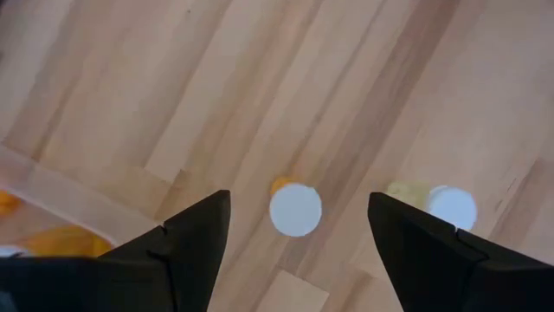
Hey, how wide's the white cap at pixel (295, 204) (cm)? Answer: 2.6 centimeters
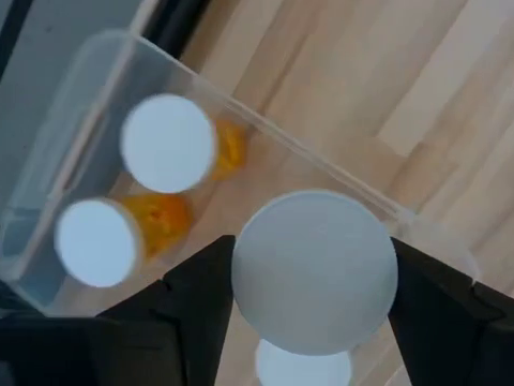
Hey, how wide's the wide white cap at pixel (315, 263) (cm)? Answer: 4.3 centimeters
